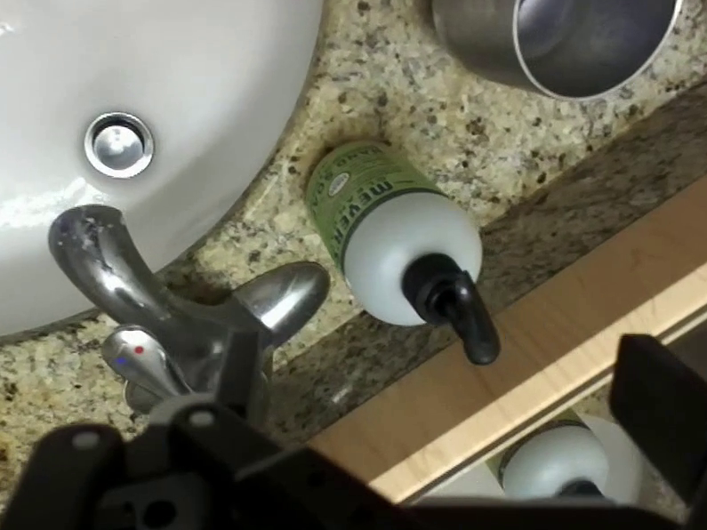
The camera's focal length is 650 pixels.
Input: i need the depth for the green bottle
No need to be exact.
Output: 287 millimetres.
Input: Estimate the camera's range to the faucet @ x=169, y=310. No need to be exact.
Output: Approximately 344 millimetres.
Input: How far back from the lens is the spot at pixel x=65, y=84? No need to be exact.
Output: Roughly 343 millimetres from the viewpoint.
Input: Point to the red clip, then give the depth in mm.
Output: I'd need a view that shows the red clip, and this one doesn't.
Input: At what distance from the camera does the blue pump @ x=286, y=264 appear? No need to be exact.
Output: I can't answer that: there isn't a blue pump in the photo.
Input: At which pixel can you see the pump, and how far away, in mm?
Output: x=449, y=296, 268 millimetres
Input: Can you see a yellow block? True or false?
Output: False.
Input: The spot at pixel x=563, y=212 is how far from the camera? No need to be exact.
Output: About 413 millimetres from the camera.
